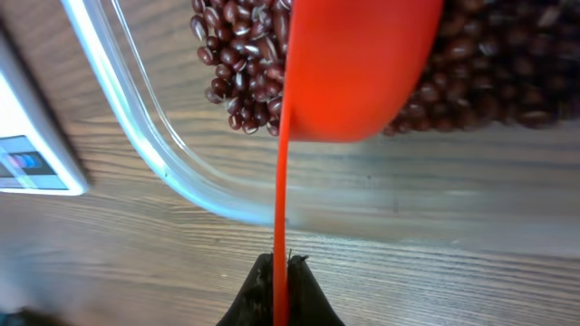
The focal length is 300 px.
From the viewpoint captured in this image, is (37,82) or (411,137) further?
(37,82)

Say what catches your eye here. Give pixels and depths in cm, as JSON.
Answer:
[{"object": "red scoop", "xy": [352, 62], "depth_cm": 7.6}]

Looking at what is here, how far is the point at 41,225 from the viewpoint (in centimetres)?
35.2

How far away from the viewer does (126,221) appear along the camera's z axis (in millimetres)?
267

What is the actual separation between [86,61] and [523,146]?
0.25m

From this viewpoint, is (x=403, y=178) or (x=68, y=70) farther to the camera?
(x=68, y=70)

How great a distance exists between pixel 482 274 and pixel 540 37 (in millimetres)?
121

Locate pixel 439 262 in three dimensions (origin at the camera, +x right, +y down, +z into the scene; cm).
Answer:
(8.2, 5.4, 15.7)

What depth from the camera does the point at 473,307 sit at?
0.16 metres

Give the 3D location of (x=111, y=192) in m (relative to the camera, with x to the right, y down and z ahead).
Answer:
(-0.153, 0.027, 0.255)

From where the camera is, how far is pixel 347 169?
0.505 ft

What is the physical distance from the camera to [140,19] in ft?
0.53

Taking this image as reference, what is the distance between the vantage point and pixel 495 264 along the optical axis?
14.5cm

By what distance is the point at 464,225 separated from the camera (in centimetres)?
14.2

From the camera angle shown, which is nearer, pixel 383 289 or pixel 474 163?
pixel 474 163

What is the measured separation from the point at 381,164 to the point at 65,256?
0.41 metres

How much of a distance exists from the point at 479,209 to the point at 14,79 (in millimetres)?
307

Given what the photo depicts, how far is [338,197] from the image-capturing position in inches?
6.47
